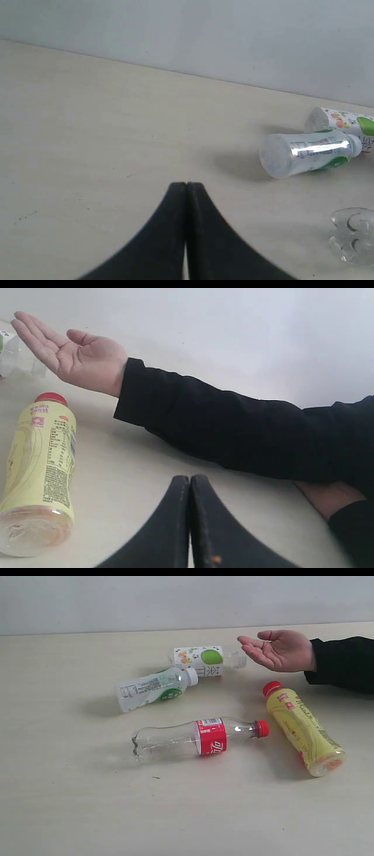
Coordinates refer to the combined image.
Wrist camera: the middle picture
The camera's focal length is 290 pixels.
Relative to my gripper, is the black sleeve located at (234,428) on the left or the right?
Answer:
right
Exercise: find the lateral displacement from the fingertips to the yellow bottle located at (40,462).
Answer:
left by 13.4 centimeters
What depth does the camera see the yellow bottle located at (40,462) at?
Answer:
26.8 centimeters
